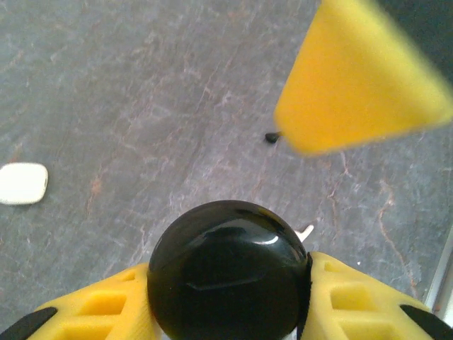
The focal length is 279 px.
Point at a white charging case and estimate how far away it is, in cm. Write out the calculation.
Location: (23, 182)
Opposite edges: (24, 162), (24, 204)
Span in pixels = 204 - 162 = 42 px
Physical span ≈ 4.5 cm
Depth = focal length × physical span / span in pixels = 279 × 4.5 / 42 = 29.9 cm
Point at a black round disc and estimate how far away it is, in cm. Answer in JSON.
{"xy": [228, 272], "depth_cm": 7.4}
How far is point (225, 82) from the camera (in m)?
0.40
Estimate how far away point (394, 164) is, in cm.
38.1
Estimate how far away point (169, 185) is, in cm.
32.2
